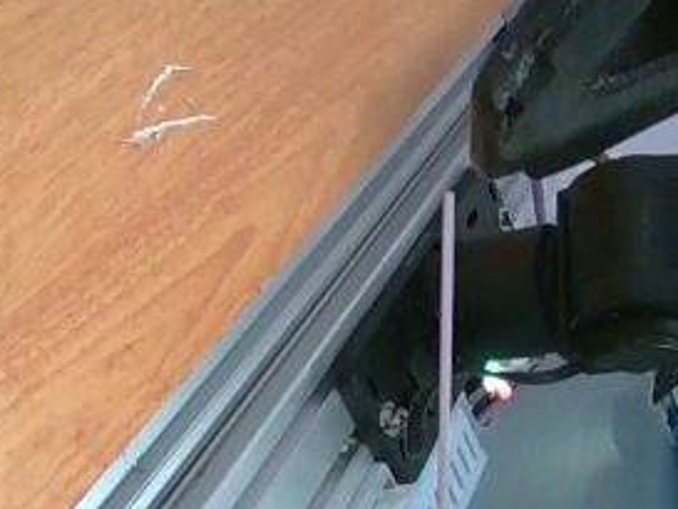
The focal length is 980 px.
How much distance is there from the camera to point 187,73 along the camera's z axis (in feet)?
1.208

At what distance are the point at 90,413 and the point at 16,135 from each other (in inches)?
3.35

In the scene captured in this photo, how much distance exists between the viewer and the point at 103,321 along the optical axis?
31.3cm

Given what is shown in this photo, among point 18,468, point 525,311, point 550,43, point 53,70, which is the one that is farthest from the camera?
point 525,311

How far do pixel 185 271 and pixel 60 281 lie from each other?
0.055 m

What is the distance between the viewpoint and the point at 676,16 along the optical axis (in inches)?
5.58

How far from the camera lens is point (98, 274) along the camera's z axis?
1.033 ft

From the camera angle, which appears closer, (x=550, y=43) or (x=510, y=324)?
(x=550, y=43)

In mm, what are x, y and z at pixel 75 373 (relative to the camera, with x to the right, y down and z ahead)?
(-79, 37, 300)

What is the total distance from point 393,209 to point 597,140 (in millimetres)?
351

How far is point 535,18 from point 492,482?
0.438 metres

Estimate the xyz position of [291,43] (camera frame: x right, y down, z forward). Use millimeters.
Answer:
(-19, -89, 428)

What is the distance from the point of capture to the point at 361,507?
15.93 inches

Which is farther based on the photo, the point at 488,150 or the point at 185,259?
the point at 185,259

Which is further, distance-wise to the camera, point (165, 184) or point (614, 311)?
point (614, 311)

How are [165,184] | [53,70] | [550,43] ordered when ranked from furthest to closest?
[165,184] → [53,70] → [550,43]

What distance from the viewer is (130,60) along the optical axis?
1.129 ft

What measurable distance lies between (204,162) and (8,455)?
5.32 inches

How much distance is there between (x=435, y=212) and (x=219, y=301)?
6.92 inches

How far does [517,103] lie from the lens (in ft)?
0.344

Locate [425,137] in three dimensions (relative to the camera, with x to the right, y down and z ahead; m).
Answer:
(0.047, -0.061, 0.519)

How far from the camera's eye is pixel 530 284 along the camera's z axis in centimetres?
43.1

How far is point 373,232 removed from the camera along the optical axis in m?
0.457
